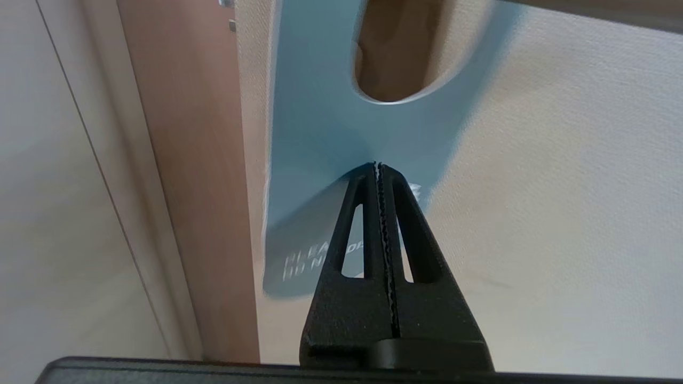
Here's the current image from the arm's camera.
From the viewpoint of this photo, point (191, 349) is 84.3 centimeters away.
